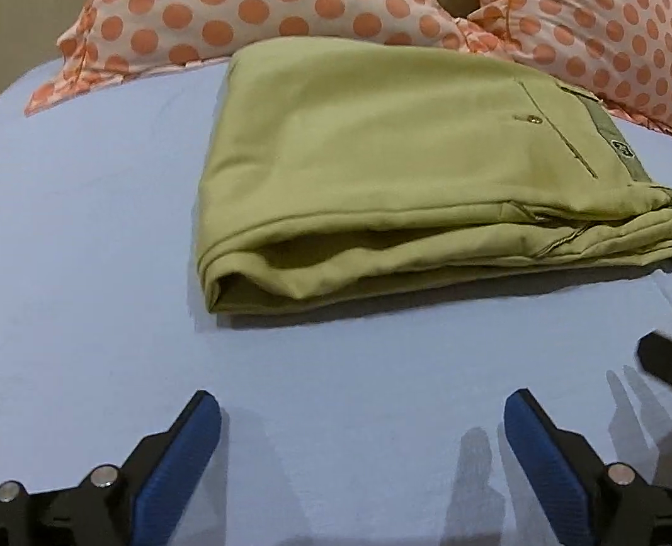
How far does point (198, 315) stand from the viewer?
0.144 metres

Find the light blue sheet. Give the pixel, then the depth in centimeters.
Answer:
(50,291), 14.5 centimeters

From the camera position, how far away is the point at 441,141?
0.203 meters

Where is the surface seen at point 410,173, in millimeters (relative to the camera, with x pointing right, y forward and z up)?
(36, 182, 49)

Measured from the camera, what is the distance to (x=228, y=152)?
181mm

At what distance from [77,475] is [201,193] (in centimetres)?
12.8

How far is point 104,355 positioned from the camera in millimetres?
129

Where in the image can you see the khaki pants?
(397, 179)

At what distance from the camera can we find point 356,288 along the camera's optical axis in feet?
0.480

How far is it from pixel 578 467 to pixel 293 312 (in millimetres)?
110

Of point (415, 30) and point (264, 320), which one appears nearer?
point (264, 320)

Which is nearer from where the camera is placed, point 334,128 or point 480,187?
point 480,187

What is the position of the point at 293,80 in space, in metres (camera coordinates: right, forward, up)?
(-0.027, 0.213, 0.117)

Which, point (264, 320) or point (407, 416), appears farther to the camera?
point (264, 320)

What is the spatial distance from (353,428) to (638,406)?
0.426 ft

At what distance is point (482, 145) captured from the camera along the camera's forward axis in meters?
0.203

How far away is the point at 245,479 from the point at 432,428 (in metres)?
0.065

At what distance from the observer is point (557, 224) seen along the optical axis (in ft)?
0.515

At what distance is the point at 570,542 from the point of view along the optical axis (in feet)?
0.188
